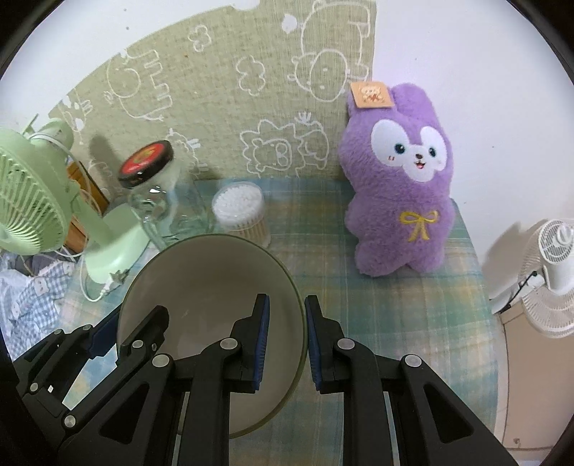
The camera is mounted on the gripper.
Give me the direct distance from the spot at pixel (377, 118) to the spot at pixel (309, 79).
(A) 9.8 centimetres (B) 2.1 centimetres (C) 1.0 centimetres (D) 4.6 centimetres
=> A
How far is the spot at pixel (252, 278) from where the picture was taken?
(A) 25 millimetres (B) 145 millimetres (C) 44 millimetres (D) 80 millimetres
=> B
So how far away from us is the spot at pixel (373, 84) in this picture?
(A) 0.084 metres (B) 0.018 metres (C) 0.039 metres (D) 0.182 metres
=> D
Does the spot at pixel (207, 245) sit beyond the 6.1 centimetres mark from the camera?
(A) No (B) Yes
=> B
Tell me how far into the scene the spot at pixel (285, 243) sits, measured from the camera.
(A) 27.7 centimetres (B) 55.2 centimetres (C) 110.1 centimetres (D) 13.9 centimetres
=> A
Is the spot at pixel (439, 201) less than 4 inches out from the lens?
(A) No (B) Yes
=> A
